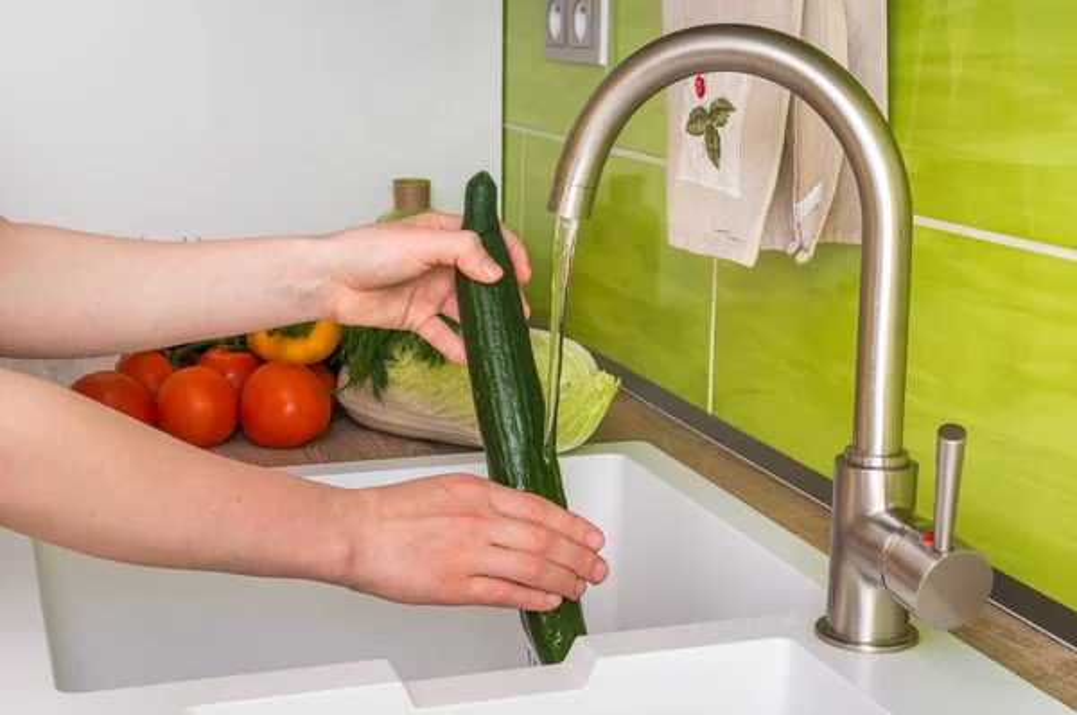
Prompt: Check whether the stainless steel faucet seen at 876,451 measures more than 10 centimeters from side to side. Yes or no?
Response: yes

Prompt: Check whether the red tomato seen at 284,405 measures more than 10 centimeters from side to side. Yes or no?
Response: no

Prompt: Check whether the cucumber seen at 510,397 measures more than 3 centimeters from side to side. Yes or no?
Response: yes

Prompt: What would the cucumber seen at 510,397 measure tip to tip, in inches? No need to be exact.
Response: It's about 13 inches long.

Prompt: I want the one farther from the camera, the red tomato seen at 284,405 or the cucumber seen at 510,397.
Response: The red tomato sits farther back.

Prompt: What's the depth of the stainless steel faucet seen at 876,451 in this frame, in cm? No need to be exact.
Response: It's about 130 centimeters away.

